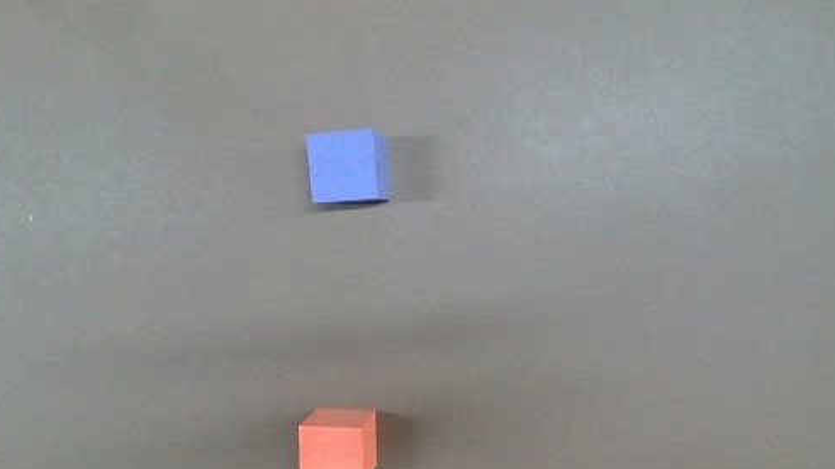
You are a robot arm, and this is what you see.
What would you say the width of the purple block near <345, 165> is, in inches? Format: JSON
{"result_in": 2.9}
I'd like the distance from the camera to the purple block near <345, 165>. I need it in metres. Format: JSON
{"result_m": 0.579}
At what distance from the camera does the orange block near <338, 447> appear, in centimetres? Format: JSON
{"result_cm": 61.9}
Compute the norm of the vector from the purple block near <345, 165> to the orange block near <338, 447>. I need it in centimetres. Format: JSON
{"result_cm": 26.0}
